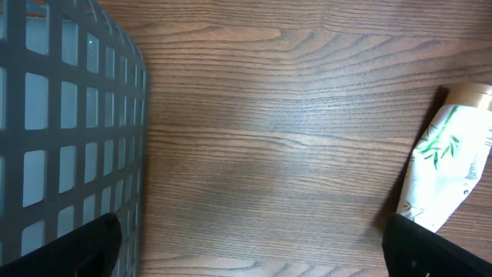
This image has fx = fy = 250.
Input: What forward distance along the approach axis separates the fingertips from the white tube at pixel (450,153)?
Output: 0.163 metres
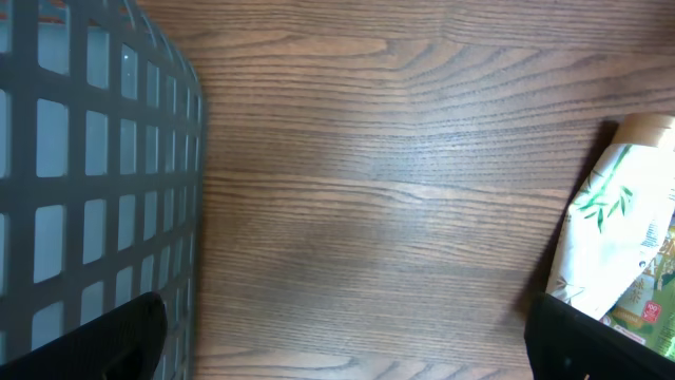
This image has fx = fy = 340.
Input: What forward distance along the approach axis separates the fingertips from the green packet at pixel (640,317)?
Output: 0.125 metres
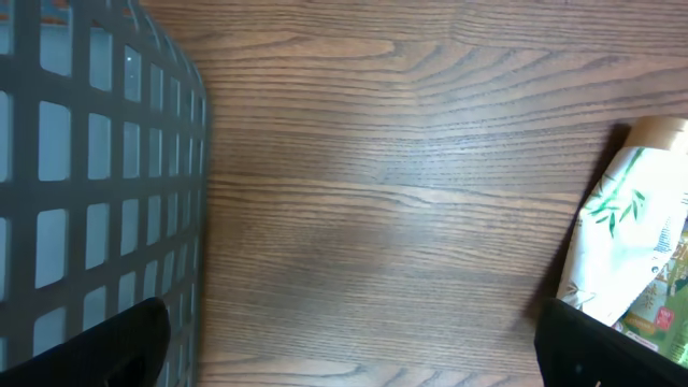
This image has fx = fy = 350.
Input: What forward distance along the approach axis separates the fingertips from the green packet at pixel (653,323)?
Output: 0.125 metres
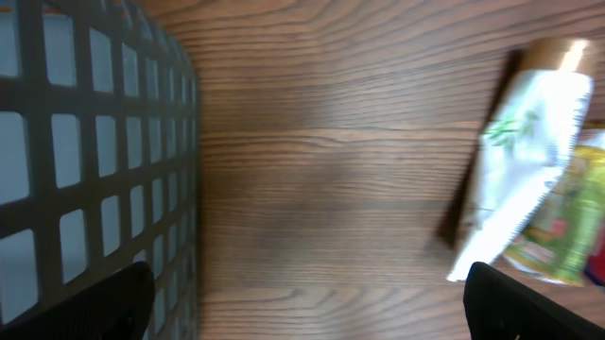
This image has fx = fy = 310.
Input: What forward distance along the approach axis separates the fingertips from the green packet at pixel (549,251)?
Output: 0.128 metres
